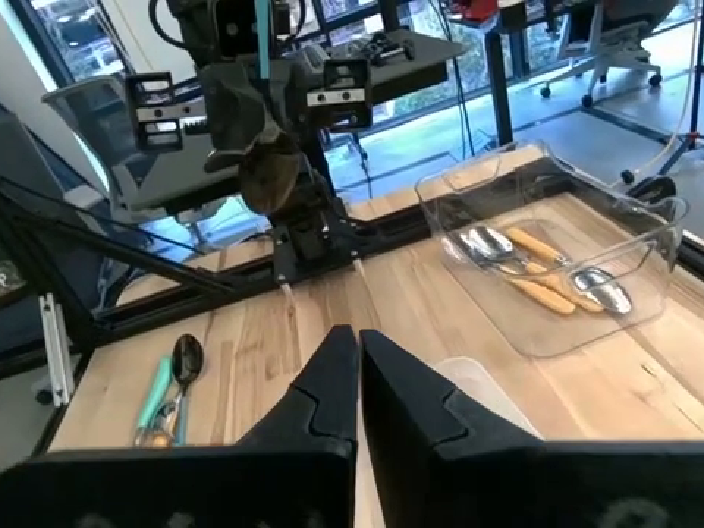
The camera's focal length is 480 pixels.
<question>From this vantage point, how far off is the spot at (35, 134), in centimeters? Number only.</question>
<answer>292</answer>
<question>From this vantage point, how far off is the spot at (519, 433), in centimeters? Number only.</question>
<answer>6</answer>
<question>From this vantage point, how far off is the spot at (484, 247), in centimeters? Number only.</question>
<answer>60</answer>
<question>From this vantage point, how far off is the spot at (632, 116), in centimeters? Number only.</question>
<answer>279</answer>
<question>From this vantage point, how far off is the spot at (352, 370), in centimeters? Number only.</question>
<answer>8</answer>
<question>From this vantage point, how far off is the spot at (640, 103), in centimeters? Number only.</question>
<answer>291</answer>
